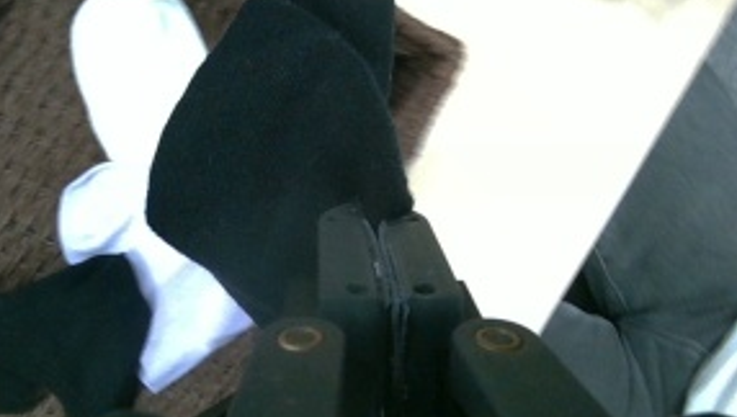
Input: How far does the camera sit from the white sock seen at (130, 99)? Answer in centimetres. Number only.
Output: 33.3
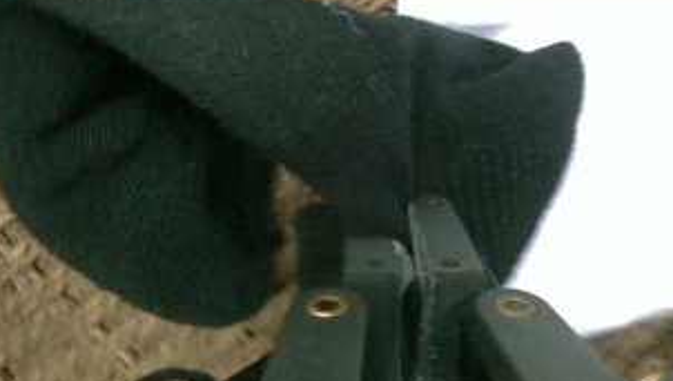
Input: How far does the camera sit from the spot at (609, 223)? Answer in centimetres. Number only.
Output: 13.6
